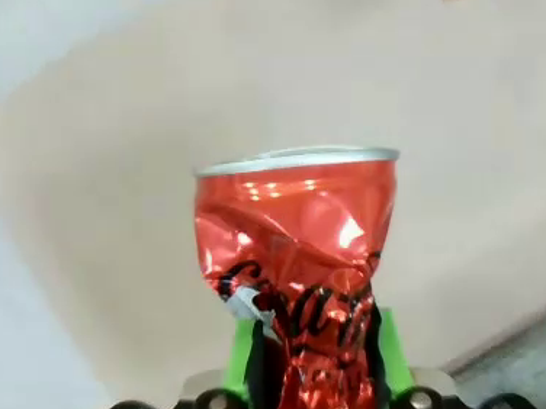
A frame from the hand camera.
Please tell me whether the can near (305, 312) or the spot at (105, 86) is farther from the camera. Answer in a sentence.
Of the can near (305, 312) and the spot at (105, 86), the more remote from the camera is the spot at (105, 86).

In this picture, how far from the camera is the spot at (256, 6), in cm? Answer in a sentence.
The z-distance from the camera to the spot at (256, 6) is 26.0 centimeters.

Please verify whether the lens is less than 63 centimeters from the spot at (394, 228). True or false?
true

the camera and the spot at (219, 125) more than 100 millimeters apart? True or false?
true

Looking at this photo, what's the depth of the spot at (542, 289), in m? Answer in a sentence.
The spot at (542, 289) has a depth from the camera of 0.314 meters.

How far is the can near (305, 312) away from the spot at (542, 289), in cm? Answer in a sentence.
The can near (305, 312) and the spot at (542, 289) sit about 25.2 centimeters from each other.

